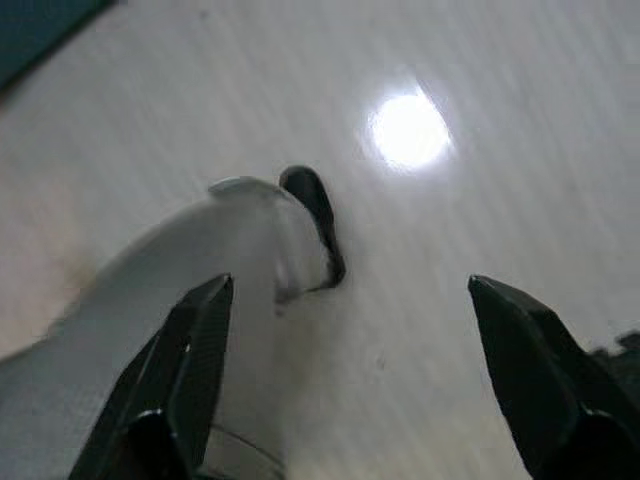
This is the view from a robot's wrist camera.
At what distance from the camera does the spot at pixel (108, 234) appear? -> 61.6 centimetres.
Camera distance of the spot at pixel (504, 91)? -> 54.7 centimetres.
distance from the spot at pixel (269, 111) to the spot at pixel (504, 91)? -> 32.5 centimetres.
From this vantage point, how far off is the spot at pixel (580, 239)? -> 55.1 centimetres.
